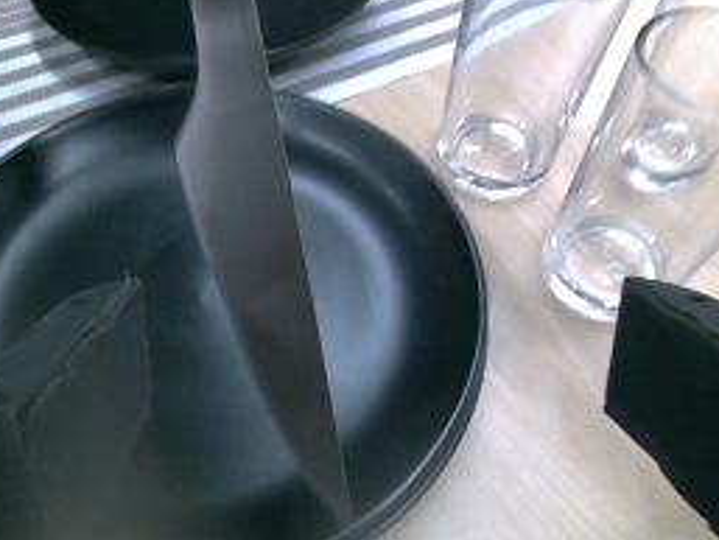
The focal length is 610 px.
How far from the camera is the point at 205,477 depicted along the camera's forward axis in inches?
7.67

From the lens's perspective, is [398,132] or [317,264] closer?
[317,264]

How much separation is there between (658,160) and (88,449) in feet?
0.607

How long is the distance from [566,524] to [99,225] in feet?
0.711

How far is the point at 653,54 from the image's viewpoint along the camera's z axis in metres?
0.214

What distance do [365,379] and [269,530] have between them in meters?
0.064

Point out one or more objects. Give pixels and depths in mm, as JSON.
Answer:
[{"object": "knife", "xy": [255, 219], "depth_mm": 115}]

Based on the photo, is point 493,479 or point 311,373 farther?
point 493,479

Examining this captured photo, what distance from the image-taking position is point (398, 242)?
0.826 ft

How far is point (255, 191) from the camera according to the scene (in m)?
0.113

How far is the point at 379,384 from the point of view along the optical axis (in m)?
0.218

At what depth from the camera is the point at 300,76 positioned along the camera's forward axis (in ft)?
1.137

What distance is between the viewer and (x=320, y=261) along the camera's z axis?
10.00 inches

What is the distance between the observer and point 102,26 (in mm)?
346

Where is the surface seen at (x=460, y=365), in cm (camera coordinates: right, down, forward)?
(3.4, 3.2, 20.8)

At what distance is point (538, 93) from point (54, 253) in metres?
0.208

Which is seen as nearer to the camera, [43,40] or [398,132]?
[398,132]

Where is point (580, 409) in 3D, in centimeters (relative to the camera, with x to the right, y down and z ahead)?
(8.5, 5.4, 23.8)
